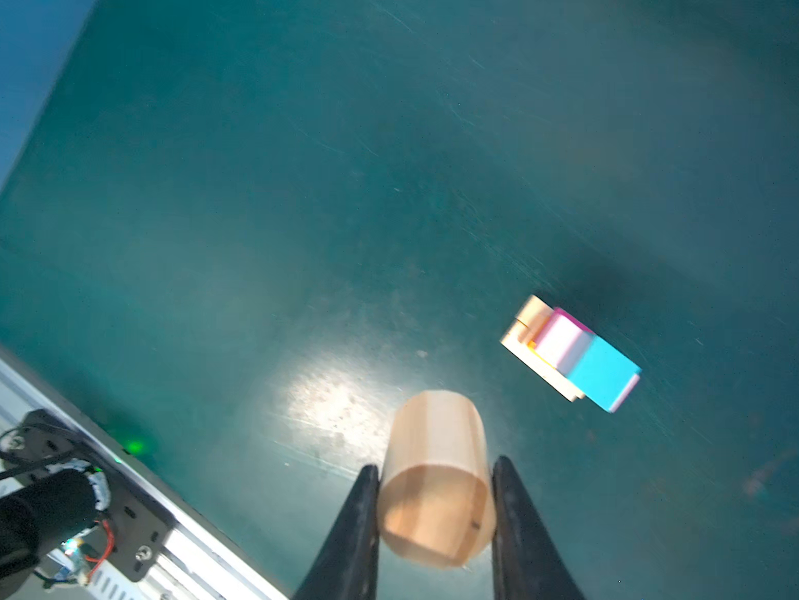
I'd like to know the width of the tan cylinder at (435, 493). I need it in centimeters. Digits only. 2.5
